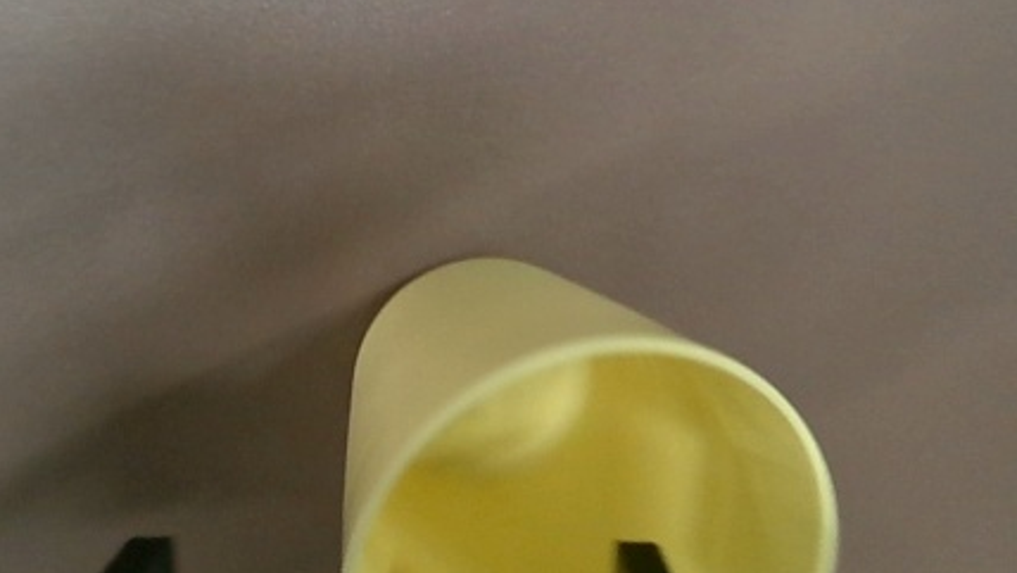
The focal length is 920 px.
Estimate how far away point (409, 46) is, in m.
0.183
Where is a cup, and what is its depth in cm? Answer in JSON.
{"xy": [497, 379], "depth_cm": 12.5}
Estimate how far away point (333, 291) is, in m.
0.194
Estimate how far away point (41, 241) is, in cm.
17.8
